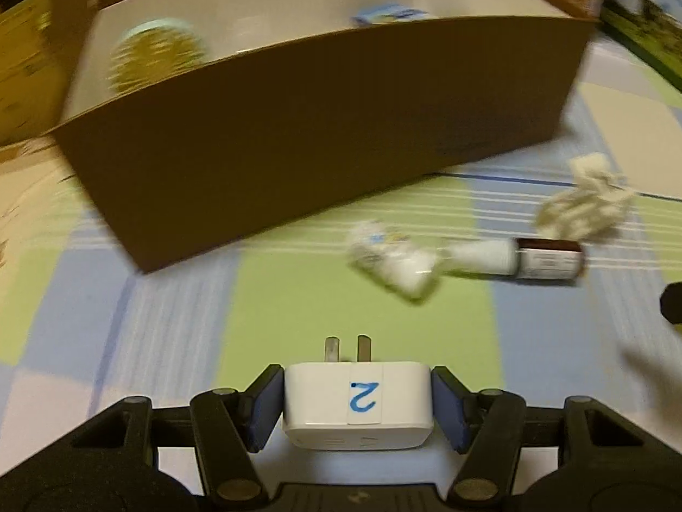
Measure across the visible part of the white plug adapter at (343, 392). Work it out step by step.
Physical span ~ 4.9 cm
Endpoints: (285, 394), (430, 391)
Span in pixels = sqrt((430 - 285)**2 + (394 - 391)**2) = 145 px
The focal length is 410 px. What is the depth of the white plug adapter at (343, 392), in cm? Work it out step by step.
Distance from the camera = focal length * physical span / span in pixels = 410 * 4.9 / 145 = 13.9 cm
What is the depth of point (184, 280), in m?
0.230
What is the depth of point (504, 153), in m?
0.294
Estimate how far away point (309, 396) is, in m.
0.133
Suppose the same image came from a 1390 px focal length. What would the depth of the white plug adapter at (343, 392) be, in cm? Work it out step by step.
Distance from the camera = focal length * physical span / span in pixels = 1390 * 4.9 / 145 = 47.0 cm
